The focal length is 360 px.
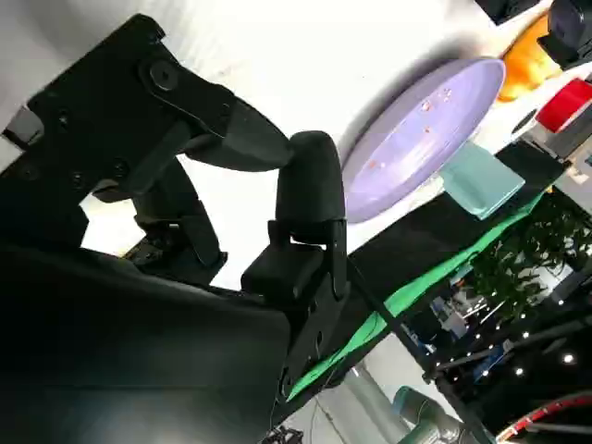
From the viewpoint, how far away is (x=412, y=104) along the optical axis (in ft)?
0.84

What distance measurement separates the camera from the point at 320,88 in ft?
0.71

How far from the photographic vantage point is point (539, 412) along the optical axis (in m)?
4.48

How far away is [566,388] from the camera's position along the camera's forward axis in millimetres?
4387

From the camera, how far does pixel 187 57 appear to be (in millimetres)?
148

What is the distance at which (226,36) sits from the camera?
0.15 meters

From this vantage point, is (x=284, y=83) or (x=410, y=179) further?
(x=410, y=179)

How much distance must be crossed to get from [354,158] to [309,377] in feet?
2.29

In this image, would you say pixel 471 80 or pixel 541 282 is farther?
pixel 541 282

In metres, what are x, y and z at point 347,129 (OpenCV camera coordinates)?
(0.038, -0.073, 0.273)

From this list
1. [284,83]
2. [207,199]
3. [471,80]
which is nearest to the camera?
[284,83]

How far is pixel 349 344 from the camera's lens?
2.926 ft

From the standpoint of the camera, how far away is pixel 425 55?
0.26 meters

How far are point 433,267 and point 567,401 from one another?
491.8 centimetres

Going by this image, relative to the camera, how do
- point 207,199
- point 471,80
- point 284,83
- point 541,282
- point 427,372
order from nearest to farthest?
point 284,83 → point 207,199 → point 471,80 → point 427,372 → point 541,282

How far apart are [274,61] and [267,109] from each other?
1.17 inches

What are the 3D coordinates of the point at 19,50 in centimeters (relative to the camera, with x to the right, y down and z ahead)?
(-8.7, -5.5, 11.2)

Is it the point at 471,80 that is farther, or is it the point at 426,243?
the point at 426,243

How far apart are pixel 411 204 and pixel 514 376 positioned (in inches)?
207.82

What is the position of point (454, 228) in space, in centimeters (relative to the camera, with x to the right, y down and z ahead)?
(42.6, 0.7, 97.7)

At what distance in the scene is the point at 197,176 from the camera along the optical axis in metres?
0.21

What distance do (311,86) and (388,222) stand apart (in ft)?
1.45

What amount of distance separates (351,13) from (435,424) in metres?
1.43
